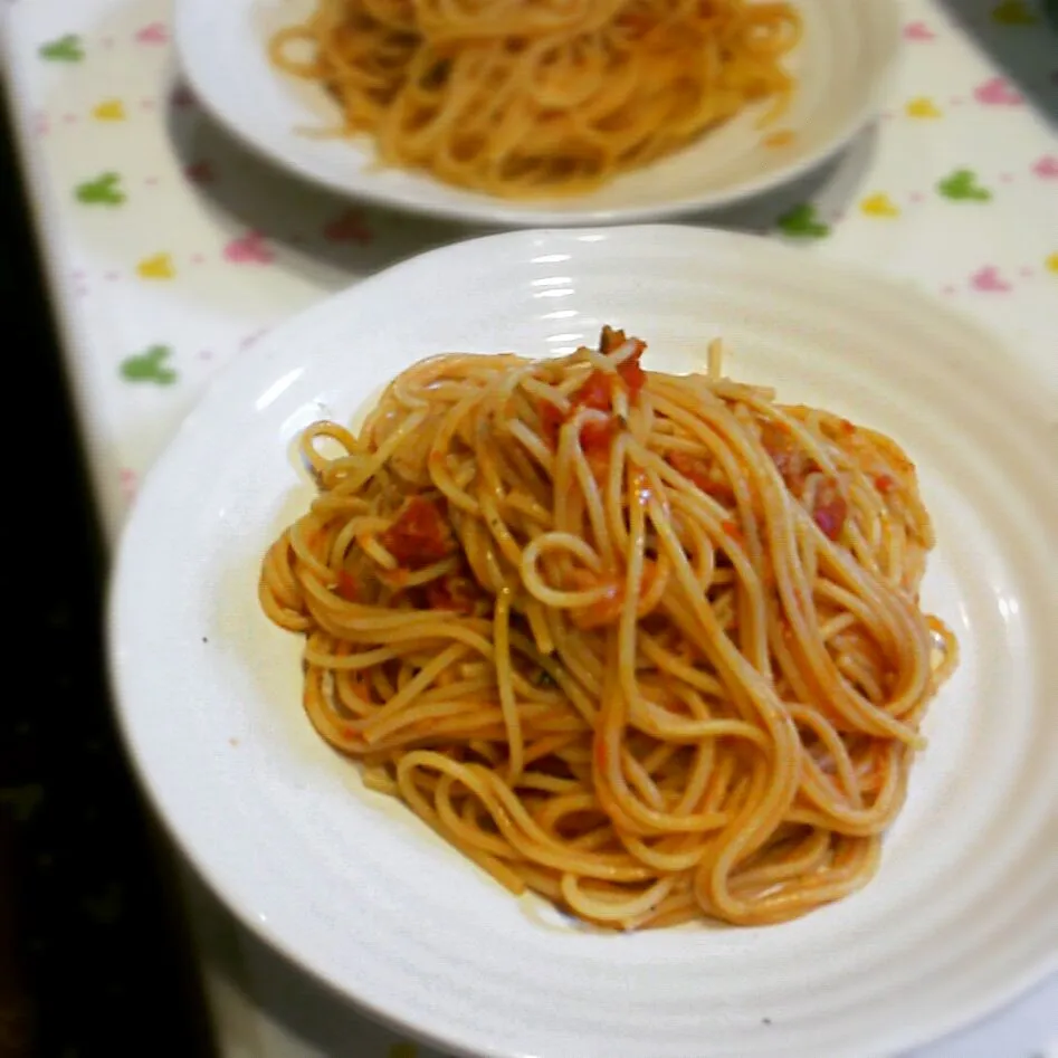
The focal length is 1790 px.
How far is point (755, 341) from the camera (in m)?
0.50
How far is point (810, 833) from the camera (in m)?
0.42
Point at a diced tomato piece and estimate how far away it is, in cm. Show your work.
Pixel: (612, 599)
Edges: (577, 626), (656, 565)
Apparent span = √((656 − 577)² + (626 − 565)²) = 100 px
Real span ≈ 2.3 cm
Distance from the camera = focal length × real span ÷ apparent span = 1790 × 2.3 ÷ 100 = 41.2 cm
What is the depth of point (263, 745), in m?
0.41
